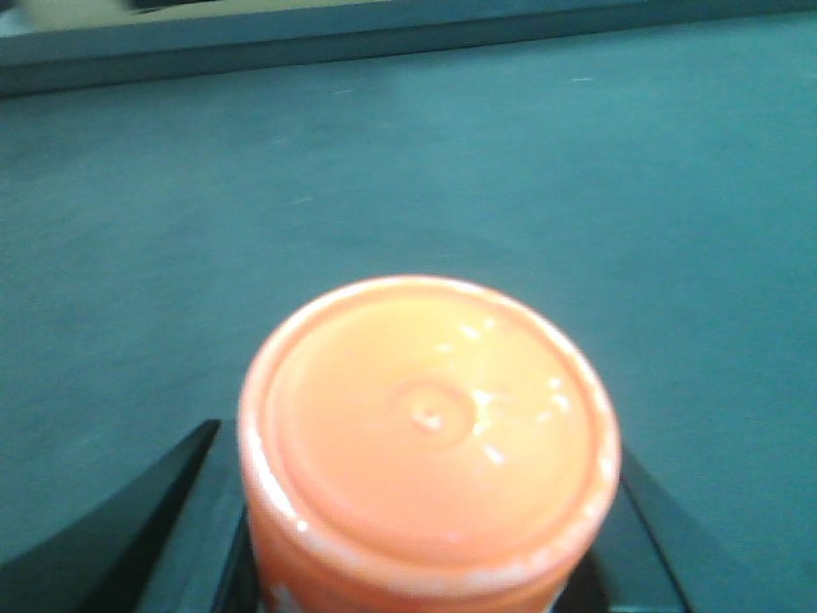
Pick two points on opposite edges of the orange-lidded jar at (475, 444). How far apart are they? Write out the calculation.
True size ~ 5.0 cm
Endpoints: (240, 444), (618, 444)
Size in the image = 618 - 240 = 378 px
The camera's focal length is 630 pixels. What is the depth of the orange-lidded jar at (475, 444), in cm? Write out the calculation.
Depth = focal length * true size / size in the image = 630 * 5.0 / 378 = 8.3 cm
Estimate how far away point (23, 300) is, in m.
0.575
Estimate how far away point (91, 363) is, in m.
0.521
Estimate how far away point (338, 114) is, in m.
0.759
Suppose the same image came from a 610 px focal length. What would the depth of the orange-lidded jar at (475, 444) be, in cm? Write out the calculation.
Depth = focal length * true size / size in the image = 610 * 5.0 / 378 = 8.1 cm
